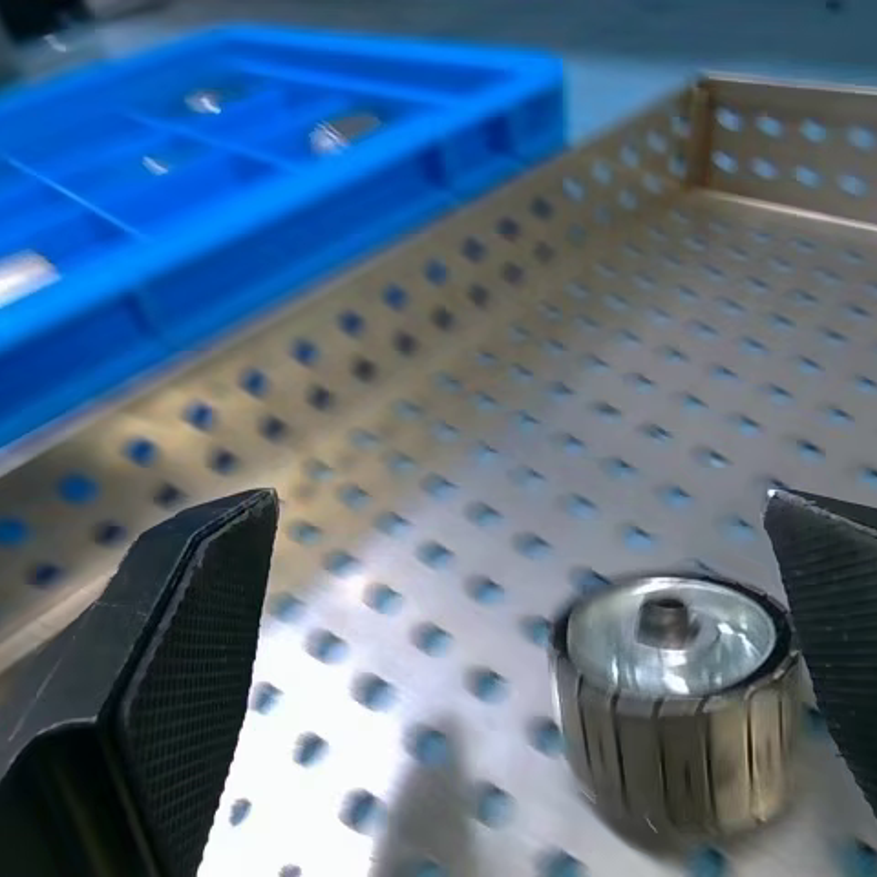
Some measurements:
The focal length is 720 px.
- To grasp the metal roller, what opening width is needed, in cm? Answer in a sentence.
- That'd be about 3.6 cm.
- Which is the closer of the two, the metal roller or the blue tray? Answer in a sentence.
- That would be the metal roller.
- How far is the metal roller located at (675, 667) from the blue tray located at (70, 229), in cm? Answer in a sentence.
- That's roughly 23.9 cm.
